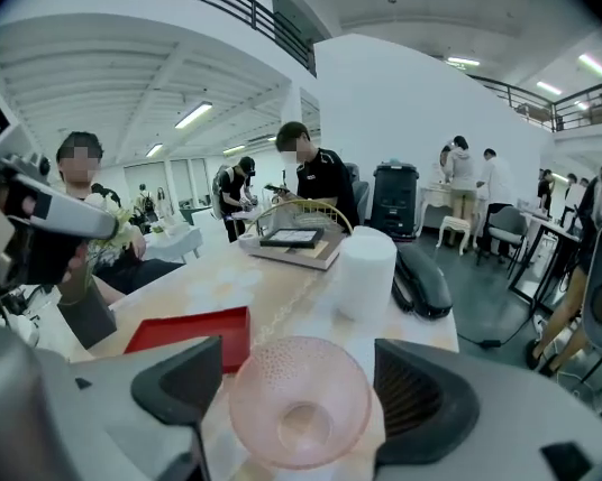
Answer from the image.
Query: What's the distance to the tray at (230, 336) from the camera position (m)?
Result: The camera is 0.200 m from the tray at (230, 336).
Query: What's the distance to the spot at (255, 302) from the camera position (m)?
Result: The camera is 0.279 m from the spot at (255, 302).
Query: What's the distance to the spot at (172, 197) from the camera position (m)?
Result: The camera is 4.217 m from the spot at (172, 197).
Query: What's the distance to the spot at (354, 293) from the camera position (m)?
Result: The camera is 0.218 m from the spot at (354, 293).
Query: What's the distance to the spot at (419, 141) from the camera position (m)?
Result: The camera is 2.157 m from the spot at (419, 141).
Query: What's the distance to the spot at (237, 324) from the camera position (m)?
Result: The camera is 0.222 m from the spot at (237, 324).
